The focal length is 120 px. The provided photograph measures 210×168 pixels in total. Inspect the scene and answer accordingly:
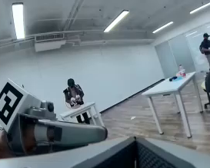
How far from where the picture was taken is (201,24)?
389.3 cm

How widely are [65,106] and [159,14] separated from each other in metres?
6.027

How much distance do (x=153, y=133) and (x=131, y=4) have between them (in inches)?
178.01

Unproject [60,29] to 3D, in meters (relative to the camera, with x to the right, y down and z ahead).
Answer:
(-1.716, -1.962, 4.115)

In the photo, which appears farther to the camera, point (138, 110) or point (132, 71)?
point (132, 71)

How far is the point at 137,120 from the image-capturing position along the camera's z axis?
266.4cm

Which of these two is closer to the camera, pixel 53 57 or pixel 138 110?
pixel 138 110

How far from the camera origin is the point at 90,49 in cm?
486.2

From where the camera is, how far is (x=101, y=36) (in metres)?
4.884

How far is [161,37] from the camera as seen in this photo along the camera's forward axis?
579.9cm

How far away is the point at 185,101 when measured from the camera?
236.8 centimetres

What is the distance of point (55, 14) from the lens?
10.712ft

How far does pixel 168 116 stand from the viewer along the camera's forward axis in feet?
6.792

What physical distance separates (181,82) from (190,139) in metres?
0.806

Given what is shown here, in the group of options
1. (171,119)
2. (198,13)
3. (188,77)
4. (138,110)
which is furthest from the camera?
(198,13)

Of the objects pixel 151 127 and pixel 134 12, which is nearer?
pixel 151 127

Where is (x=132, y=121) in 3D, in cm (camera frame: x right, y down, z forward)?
(64.1, 92.5, 268.3)

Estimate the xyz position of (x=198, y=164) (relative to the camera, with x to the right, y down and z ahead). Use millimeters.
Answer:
(59, 58, 52)

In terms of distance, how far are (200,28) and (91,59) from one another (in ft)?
17.728

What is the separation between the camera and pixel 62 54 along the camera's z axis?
4.385m

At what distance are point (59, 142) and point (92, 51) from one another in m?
4.956

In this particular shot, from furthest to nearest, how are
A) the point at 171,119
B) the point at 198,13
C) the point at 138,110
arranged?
the point at 198,13
the point at 138,110
the point at 171,119

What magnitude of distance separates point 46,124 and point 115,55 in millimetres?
5325
